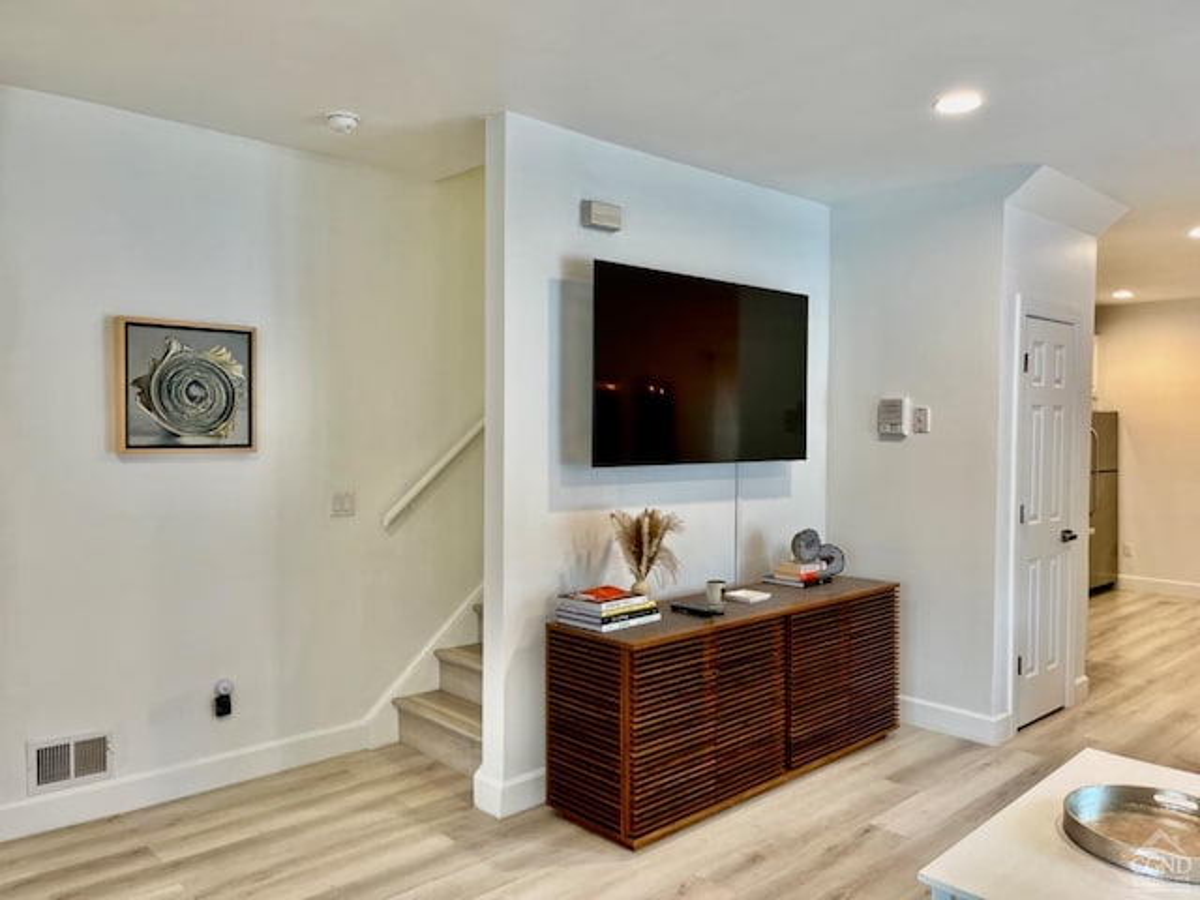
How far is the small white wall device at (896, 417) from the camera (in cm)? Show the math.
Opposite edges: (894, 397), (894, 439)
Physical size ≈ 20.5 cm
Apparent size = 439 - 397 = 42 px
Focal length ≈ 880 px
Depth = focal length × physical size / apparent size = 880 × 20.5 / 42 = 429.5 cm
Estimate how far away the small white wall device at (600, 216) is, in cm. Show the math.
Opposite edges: (579, 212), (622, 220)
Physical size ≈ 17.4 cm
Apparent size = √((622 - 579)² + (220 - 212)²) = 44 px
Depth = focal length × physical size / apparent size = 880 × 17.4 / 44 = 348.0 cm
